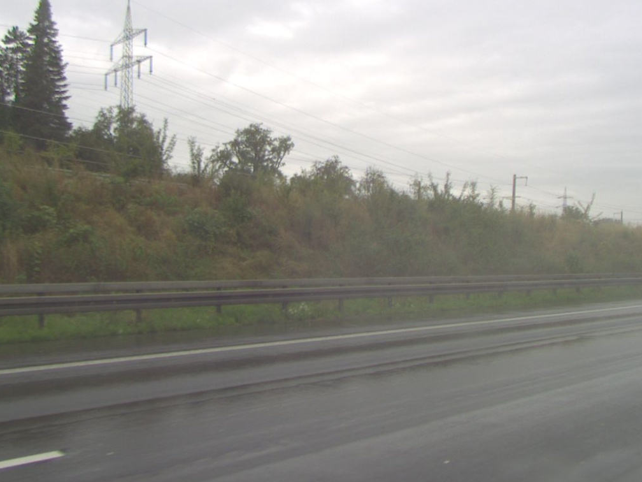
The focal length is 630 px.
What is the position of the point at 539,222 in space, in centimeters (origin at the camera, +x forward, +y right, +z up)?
(3709, 1254, 102)

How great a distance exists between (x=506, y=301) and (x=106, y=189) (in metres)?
13.6

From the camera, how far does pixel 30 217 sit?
16554 mm

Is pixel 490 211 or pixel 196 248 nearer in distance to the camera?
pixel 196 248

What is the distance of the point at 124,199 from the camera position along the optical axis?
19.6m

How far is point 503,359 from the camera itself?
353 inches

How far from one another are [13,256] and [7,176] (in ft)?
16.3

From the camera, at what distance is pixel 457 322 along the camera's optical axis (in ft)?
48.1

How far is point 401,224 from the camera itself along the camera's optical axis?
28.4 m

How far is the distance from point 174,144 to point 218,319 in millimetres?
10583

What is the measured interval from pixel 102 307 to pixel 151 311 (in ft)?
3.40

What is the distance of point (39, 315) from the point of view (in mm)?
13301

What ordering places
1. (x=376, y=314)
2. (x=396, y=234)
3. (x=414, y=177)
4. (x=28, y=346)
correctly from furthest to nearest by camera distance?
1. (x=414, y=177)
2. (x=396, y=234)
3. (x=376, y=314)
4. (x=28, y=346)

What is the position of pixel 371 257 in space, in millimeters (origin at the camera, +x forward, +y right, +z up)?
(23594, 1868, -576)

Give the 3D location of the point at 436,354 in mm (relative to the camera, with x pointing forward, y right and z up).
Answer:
(9198, 1663, -1584)

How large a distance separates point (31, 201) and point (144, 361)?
37.0ft

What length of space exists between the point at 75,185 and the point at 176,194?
353cm

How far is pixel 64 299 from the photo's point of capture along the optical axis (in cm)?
1154

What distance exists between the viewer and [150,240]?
18.5m

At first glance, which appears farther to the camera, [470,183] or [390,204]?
[470,183]

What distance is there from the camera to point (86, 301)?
39.0 feet

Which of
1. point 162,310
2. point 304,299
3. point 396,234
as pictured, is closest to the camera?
point 162,310

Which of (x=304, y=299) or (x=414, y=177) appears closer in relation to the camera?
(x=304, y=299)
